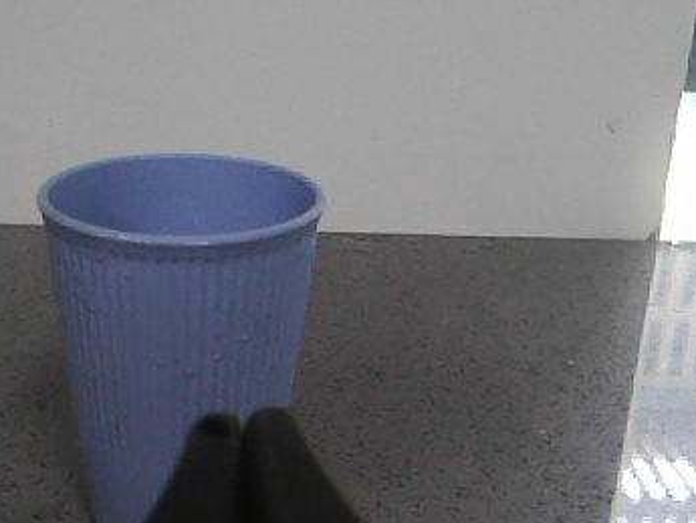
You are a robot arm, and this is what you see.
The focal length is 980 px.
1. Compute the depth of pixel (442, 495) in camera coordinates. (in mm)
341
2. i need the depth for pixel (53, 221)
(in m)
0.252
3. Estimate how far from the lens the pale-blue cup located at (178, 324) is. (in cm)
24.4
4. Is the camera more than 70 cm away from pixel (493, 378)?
no
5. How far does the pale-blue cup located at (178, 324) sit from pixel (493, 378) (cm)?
20.9
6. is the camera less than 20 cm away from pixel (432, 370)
no
